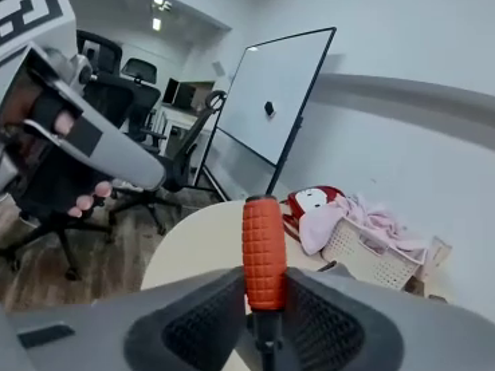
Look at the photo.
grip width for the handle at [264, 248]	23 millimeters
